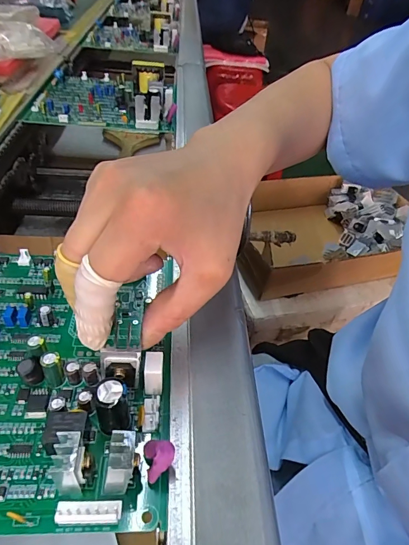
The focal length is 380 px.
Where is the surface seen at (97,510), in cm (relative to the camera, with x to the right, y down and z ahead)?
(-4.6, 10.3, 16.3)

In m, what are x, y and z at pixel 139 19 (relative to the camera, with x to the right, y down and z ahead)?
(-0.178, -0.699, 1.040)

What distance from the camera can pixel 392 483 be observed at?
180 millimetres

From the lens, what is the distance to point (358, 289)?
2.126 ft

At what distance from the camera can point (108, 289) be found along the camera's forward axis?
6.40 inches

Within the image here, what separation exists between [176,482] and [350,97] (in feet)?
0.94

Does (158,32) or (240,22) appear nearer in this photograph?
(158,32)

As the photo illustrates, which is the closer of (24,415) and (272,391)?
(24,415)

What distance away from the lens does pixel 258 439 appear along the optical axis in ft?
0.61

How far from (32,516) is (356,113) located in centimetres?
31.9

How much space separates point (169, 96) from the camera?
1.690 feet

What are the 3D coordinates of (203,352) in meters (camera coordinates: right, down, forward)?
(0.000, 0.047, 0.220)

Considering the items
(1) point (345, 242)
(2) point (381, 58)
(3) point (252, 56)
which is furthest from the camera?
(3) point (252, 56)

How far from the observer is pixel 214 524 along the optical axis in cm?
15.8

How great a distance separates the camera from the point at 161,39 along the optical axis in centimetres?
76.8

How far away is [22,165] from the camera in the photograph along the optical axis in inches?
18.48

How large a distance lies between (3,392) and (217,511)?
0.13 metres

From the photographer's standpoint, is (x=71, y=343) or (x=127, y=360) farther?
(x=71, y=343)

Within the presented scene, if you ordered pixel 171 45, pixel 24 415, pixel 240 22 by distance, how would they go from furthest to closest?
1. pixel 240 22
2. pixel 171 45
3. pixel 24 415

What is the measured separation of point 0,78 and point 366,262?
1.983 ft

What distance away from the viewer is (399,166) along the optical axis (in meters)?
0.28

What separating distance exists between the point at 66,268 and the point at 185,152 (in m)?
0.09

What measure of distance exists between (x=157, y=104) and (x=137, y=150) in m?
0.17
